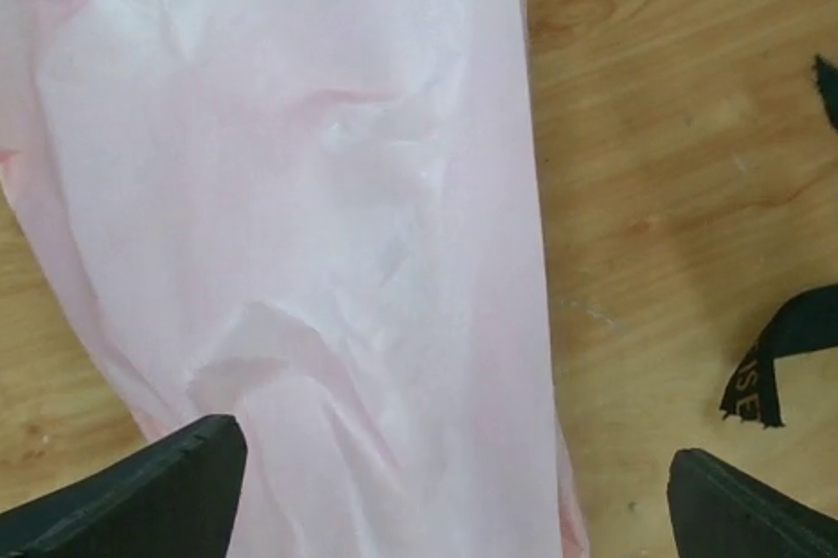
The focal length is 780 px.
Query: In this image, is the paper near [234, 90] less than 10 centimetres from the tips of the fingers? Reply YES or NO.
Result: NO
